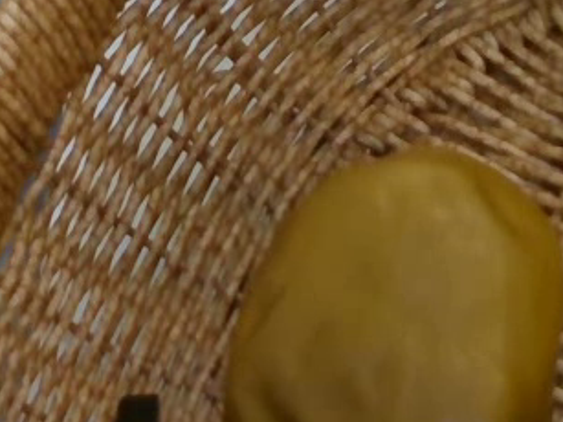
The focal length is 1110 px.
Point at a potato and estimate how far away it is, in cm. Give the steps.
Position in the image: (397, 371)
Endpoints: (228, 359), (553, 394)
Apparent span = √((553 - 228)² + (394 - 359)²) = 327 px
Actual span ≈ 5.2 cm
Distance from the camera = focal length × actual span / apparent span = 1110 × 5.2 / 327 = 17.7 cm
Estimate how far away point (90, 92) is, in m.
0.219
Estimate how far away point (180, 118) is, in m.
0.235
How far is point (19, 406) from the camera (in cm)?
22.0
